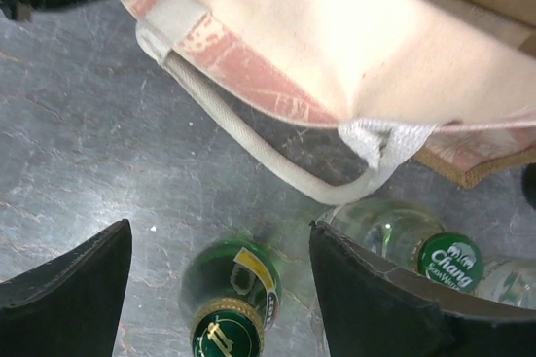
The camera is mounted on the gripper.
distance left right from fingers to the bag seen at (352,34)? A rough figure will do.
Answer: right by 6 cm
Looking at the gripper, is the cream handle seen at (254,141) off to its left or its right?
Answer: right
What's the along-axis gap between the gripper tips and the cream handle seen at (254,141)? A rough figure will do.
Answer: 15 cm
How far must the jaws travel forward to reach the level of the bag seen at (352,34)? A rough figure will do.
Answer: 9 cm
